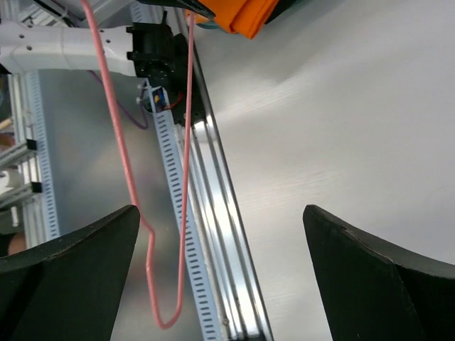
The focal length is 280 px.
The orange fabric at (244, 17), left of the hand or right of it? right
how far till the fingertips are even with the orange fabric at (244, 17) around 14.2 inches
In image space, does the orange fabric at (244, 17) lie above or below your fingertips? above
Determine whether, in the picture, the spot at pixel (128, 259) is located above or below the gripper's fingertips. below
